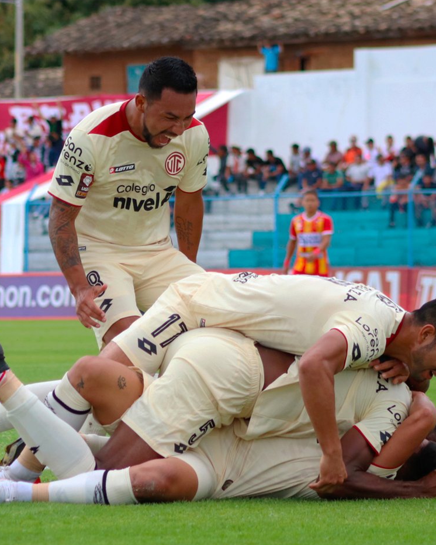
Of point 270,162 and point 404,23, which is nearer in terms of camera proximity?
point 270,162

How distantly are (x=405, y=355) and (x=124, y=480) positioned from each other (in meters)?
1.47

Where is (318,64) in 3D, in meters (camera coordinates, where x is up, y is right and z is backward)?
(6.53, 3.14, -36.06)

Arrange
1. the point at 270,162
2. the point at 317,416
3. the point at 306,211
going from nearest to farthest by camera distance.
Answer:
the point at 317,416 < the point at 306,211 < the point at 270,162

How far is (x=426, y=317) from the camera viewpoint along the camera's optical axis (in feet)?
18.0

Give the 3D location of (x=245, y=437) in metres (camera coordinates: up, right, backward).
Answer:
(-0.80, 0.13, -5.60)

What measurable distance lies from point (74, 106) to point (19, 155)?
264cm

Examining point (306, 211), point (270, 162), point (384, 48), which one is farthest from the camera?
point (384, 48)

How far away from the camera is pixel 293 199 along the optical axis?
22.3m

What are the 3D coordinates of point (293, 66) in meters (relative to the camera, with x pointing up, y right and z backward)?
(6.54, 2.41, -36.65)

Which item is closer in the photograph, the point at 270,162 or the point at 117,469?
the point at 117,469

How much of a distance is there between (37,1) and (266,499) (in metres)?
51.6

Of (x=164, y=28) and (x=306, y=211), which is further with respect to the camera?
(x=164, y=28)

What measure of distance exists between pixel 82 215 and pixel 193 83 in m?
1.21

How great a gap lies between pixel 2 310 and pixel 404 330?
1644 centimetres

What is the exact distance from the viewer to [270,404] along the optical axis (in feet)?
18.2

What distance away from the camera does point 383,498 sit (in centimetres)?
567

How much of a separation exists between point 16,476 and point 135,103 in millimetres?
2371

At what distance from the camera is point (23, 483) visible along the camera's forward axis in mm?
5412

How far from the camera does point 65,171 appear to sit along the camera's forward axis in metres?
6.84

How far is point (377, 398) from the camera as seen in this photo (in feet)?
18.4

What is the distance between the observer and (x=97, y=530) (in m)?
4.69

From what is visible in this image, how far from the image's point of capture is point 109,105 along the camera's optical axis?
700cm
